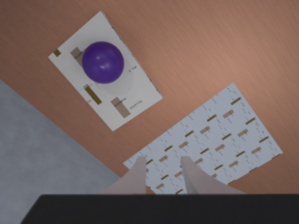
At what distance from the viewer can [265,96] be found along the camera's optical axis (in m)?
0.362

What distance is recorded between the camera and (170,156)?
1.373 feet

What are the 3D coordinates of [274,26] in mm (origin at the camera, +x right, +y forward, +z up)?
(218, 316, 149)

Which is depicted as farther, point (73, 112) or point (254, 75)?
point (73, 112)

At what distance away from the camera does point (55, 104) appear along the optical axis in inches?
14.88

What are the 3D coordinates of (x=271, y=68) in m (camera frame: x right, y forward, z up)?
(0.229, 0.341, 0.083)

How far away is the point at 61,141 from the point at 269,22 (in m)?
0.854

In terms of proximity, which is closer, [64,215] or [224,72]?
[64,215]

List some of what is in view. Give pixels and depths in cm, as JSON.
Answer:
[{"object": "ball", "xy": [103, 62], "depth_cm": 26.2}, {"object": "book", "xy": [116, 94], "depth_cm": 34.7}]

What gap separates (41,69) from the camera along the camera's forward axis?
35.2 centimetres

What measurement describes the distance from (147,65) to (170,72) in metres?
0.047

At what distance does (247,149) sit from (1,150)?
74.1 cm

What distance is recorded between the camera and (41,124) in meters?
0.811

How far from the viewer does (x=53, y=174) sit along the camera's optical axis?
0.693 m

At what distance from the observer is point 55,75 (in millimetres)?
356

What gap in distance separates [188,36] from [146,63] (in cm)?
9.0

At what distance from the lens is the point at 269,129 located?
38.7 cm

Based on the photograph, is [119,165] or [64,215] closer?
[64,215]
